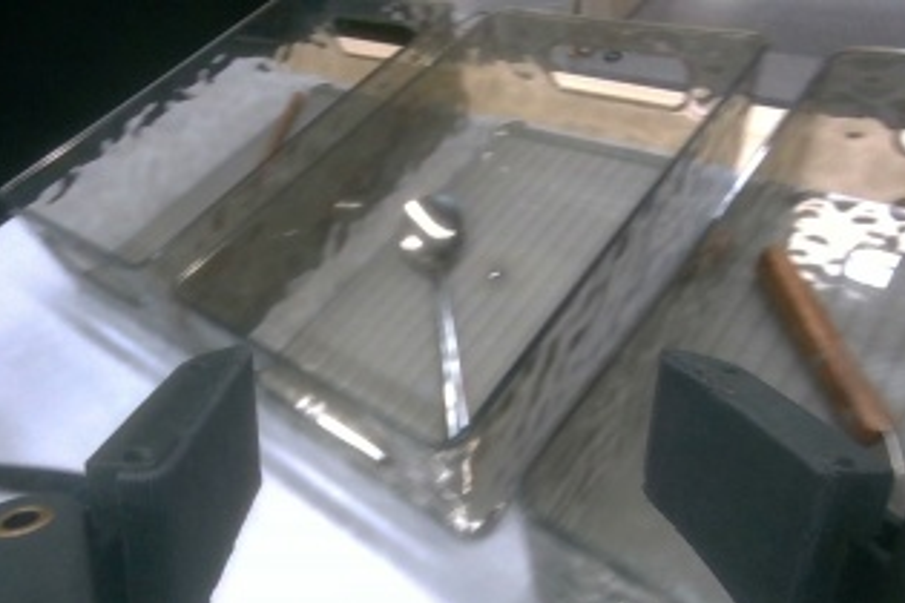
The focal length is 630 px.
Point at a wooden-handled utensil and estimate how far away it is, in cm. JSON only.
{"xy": [823, 343], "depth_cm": 24.8}
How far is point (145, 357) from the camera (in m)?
0.357
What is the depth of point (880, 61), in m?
0.263
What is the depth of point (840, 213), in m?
0.307
